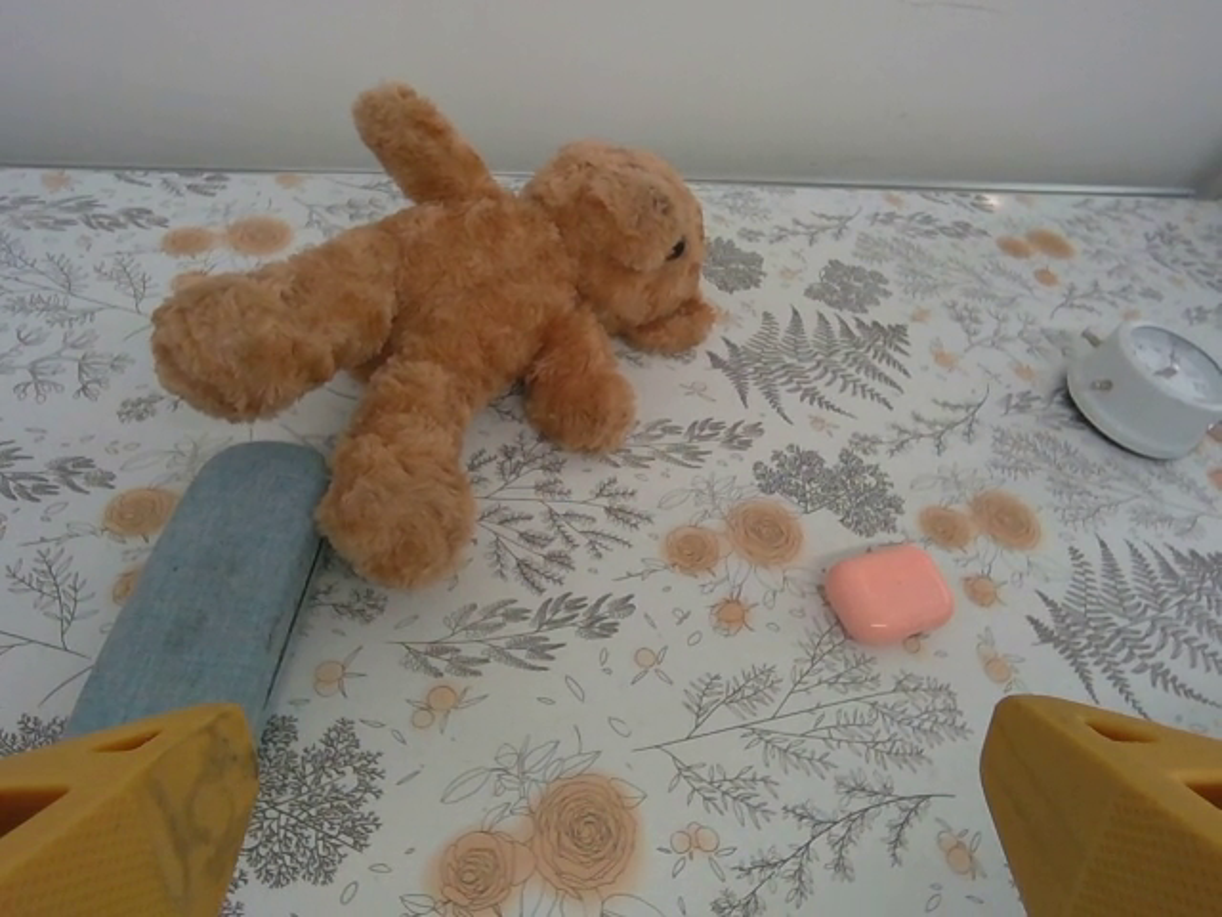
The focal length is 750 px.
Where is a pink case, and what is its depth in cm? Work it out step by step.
Pixel: (888, 589)
Edge pixels: (873, 551), (904, 639)
Size in pixels = √((904 − 873)² + (639 − 551)²) = 93 px
Physical size ≈ 4.4 cm
Depth = focal length × physical size / size in pixels = 750 × 4.4 / 93 = 35.5 cm
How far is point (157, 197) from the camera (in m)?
0.49
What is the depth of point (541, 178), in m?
0.42
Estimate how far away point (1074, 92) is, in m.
0.68
